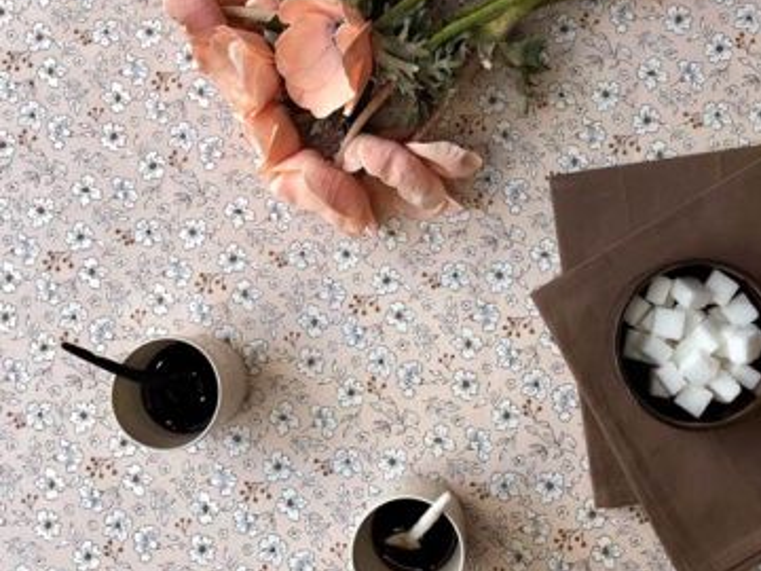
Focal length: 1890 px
### Could you estimate how far the bowl of sugar cubes at 700,343 is from the camera?
[a] 1021 millimetres
[b] 488 millimetres
a

